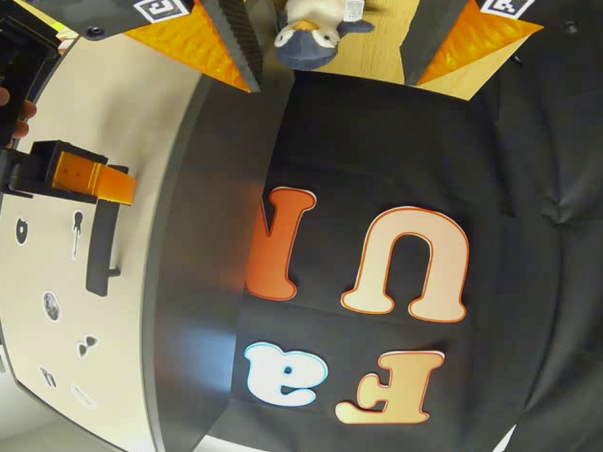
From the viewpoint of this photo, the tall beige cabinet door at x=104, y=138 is 30.3 cm away.
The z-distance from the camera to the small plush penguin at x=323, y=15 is 38.5 cm.
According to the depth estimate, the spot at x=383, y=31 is 51.3 cm from the camera.
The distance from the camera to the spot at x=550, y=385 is 51.0 cm.
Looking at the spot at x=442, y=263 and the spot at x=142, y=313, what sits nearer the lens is the spot at x=142, y=313.
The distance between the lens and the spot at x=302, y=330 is 75.6 cm.
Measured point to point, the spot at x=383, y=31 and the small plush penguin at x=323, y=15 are 20.6 cm apart.
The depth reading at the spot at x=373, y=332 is 72.8 cm.
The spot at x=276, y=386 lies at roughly 77.8 cm from the camera.
